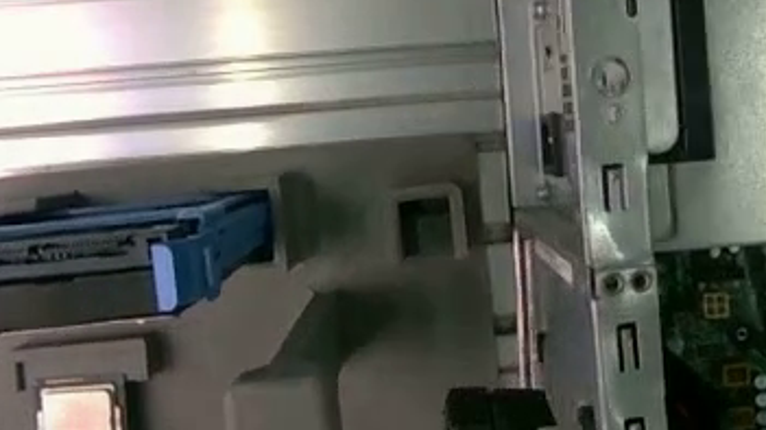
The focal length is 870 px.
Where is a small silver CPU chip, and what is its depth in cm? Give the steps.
Pixel: (79, 413)
Opposite edges: (38, 425), (123, 425)
Size in the image = 123 - 38 = 85 px
Real size ~ 3.4 cm
Distance from the camera = focal length * real size / size in the image = 870 * 3.4 / 85 = 34.8 cm
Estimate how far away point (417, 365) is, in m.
0.369
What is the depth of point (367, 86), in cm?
38.0
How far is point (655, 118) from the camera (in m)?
0.210
